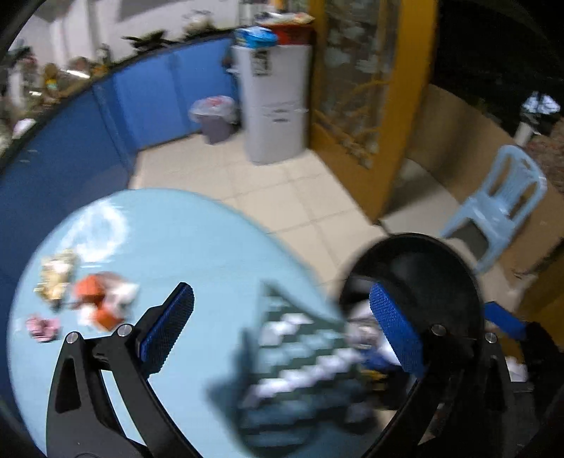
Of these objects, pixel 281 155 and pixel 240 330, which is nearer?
pixel 240 330

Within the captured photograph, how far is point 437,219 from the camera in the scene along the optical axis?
931mm

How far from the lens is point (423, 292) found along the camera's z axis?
0.28m

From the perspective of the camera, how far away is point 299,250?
89.0 cm

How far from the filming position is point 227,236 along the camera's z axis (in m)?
0.22

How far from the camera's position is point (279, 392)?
12.8 centimetres

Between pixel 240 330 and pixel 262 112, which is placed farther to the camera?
pixel 262 112

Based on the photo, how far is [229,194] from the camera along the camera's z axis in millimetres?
1101

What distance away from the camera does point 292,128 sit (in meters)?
1.12

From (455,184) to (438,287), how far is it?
4.092 feet

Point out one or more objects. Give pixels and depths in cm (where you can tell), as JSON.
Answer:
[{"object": "white fridge", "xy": [275, 106], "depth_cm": 98.6}, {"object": "blue counter", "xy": [71, 141]}, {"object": "pale blue plastic chair", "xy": [501, 201]}, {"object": "black bin", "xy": [466, 270]}, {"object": "grey lined bin", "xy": [215, 120], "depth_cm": 127.8}, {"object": "yellowish wrapper", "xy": [55, 273]}]

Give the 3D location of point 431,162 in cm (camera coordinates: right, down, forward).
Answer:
(103.4, -44.2, 118.0)

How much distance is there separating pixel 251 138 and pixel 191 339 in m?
1.14

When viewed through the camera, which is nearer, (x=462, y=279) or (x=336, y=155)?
(x=462, y=279)

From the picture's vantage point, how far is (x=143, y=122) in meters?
1.26

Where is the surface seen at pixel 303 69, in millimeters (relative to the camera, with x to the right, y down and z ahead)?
(112, -777, 858)

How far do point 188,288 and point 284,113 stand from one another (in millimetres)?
1132

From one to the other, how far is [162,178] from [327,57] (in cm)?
118.4
